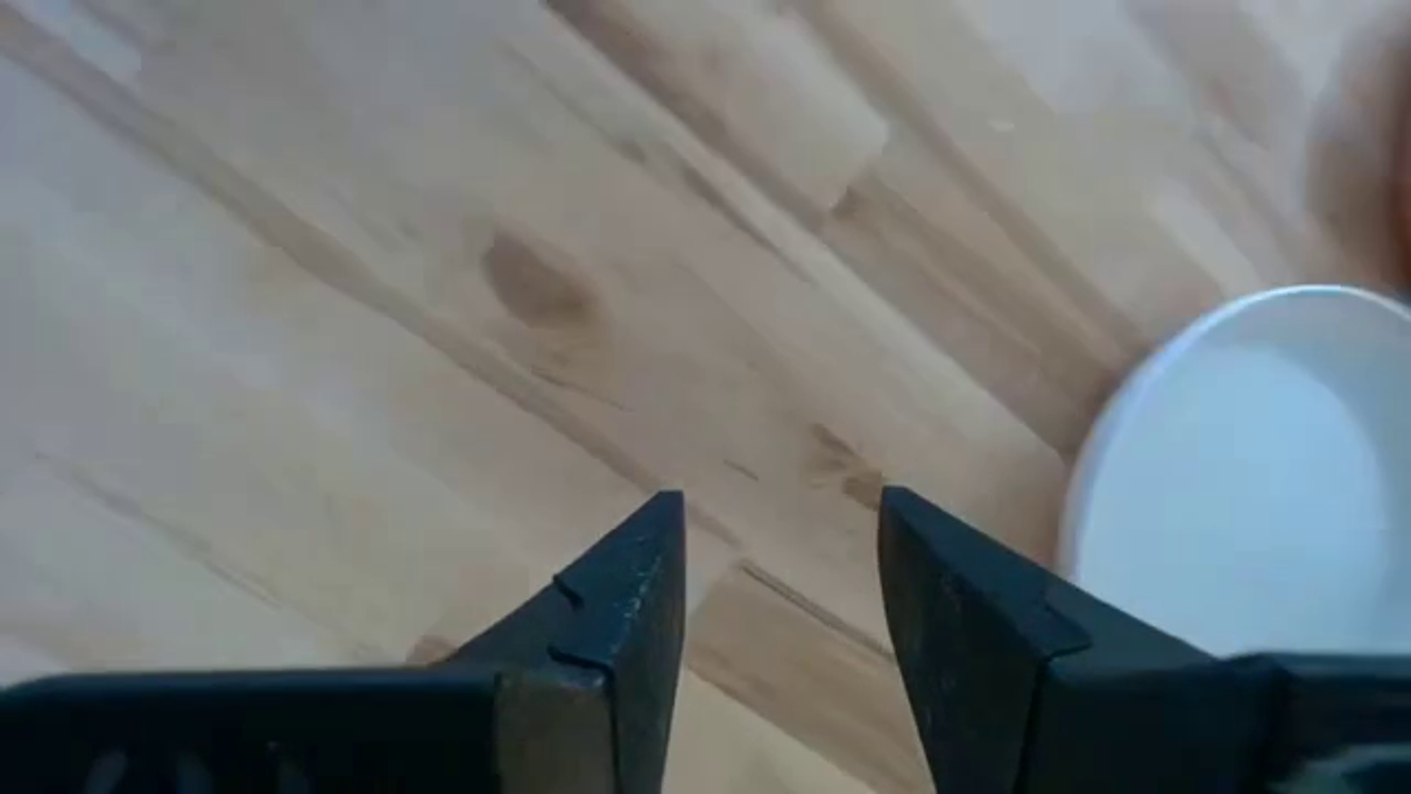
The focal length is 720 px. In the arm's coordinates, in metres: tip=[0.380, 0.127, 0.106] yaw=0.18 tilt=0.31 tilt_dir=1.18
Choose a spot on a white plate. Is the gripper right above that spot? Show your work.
White plate: pixel (1237, 517)
Where the gripper would land: (692, 423)
Error right in the picture ≈ 0.209 m
Error up in the picture ≈ -0.041 m
Picture right, in the arm's axes = (cos(yaw), sin(yaw)) = (cos(0.18), sin(0.18)) = (0.984, 0.179)
Picture up, in the arm's axes = (-sin(yaw), cos(yaw)) = (-0.179, 0.984)
Move = error right * picture right + error up * picture up = 0.209 * (0.984, 0.179) + (-0.041) * (-0.179, 0.984) = (0.213, -0.003) m
Target = tip + move = (0.380, 0.127) + (0.213, -0.003) = (0.593, 0.124) m
Distance to move = sqrt(0.213^2 + (-0.003)^2) = 0.213 m
Lined up (within 0.02 m)? 0.213 >= 0.02, so no
